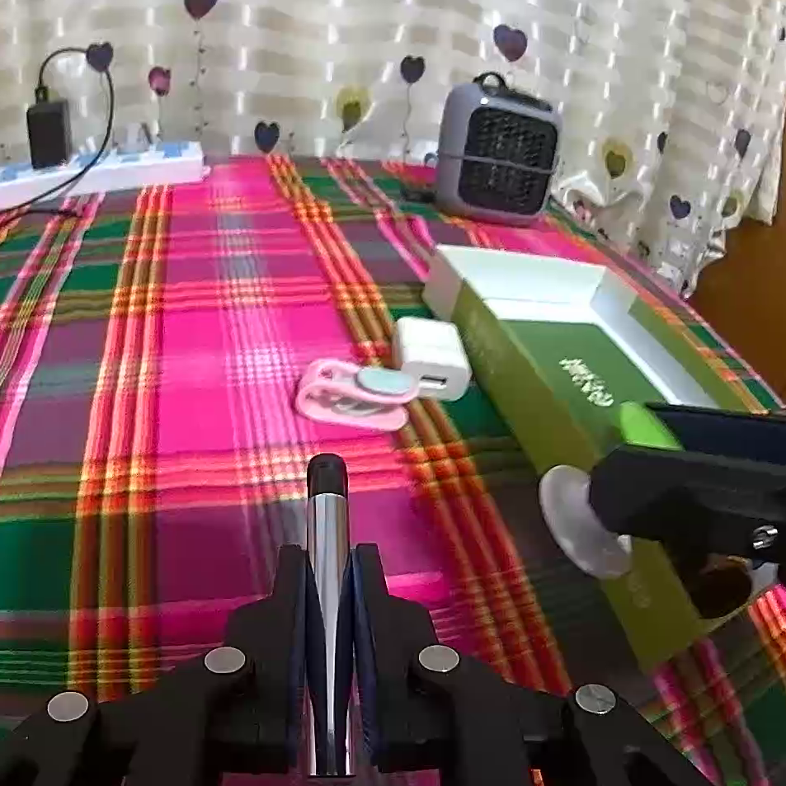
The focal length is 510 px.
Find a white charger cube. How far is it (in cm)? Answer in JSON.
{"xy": [426, 346], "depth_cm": 23.2}
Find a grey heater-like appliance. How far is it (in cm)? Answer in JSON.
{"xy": [499, 134], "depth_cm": 37.2}
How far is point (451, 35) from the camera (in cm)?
55.1
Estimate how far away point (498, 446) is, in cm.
21.8
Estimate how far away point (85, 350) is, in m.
0.235
